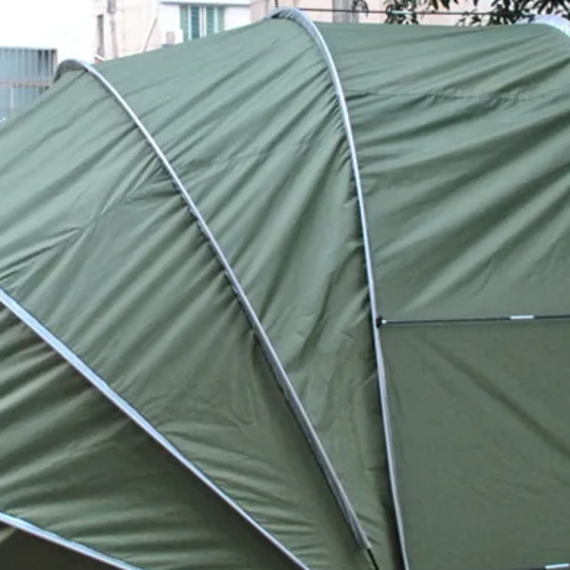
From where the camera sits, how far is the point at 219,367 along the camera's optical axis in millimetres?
4883

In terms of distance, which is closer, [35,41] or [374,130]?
[374,130]

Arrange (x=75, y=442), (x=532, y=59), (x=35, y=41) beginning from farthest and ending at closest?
(x=35, y=41), (x=532, y=59), (x=75, y=442)

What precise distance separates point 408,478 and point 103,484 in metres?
1.08

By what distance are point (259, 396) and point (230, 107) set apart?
1.19m

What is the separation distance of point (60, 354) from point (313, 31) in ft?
5.78

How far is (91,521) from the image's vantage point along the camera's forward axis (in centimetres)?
469

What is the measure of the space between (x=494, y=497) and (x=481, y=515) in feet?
0.26

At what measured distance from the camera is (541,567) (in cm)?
510

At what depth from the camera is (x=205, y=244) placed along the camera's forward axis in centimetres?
502

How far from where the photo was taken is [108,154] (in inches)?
207

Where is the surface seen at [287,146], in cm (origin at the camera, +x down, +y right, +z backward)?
(-52, 1, -526)

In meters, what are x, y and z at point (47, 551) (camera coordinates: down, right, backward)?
(0.89, -0.79, -4.65)

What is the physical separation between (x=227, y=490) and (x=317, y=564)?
1.32ft

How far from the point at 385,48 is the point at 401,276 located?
1.09 m

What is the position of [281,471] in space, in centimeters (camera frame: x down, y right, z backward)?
(64, -1, -486)

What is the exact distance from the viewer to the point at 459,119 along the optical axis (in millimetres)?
5488

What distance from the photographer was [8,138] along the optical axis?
221 inches

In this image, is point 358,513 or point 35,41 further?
point 35,41

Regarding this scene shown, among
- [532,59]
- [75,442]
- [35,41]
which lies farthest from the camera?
[35,41]

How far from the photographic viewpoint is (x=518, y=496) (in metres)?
5.11

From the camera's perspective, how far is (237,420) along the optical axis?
4862 millimetres
